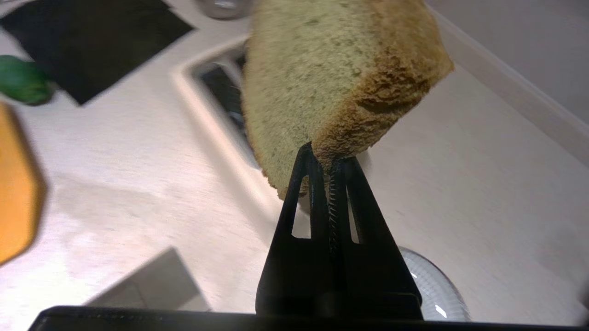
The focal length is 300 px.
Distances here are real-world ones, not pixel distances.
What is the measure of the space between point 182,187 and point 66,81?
291mm

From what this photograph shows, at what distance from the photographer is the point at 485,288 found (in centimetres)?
40.1

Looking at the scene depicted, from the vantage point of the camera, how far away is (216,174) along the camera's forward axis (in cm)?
44.7

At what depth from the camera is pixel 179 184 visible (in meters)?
0.442

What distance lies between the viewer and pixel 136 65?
1.707ft

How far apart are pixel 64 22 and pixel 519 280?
0.858 metres

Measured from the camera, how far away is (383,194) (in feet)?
1.499

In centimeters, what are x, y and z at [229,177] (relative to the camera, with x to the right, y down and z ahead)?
(-9.7, 1.4, 43.4)

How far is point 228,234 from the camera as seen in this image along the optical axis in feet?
1.351

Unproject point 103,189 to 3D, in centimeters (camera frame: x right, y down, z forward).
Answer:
(-28.2, 3.1, 43.3)

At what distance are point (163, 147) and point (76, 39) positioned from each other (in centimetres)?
27.6

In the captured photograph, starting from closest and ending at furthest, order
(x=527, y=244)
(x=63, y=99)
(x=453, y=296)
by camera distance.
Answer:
(x=453, y=296) < (x=527, y=244) < (x=63, y=99)

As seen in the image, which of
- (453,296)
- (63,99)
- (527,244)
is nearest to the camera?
(453,296)

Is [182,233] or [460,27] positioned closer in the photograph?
[182,233]

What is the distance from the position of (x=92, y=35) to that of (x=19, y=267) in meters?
0.398

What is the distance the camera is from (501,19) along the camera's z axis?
1.565 feet

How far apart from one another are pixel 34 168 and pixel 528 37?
0.778 m

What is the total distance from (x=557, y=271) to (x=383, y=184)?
265 mm

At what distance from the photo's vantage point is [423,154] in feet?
1.604

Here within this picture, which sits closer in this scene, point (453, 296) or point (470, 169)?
point (453, 296)

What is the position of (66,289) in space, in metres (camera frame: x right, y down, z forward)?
(-0.285, 0.151, 0.366)

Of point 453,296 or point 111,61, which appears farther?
point 111,61

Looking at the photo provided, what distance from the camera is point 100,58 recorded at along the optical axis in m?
0.516
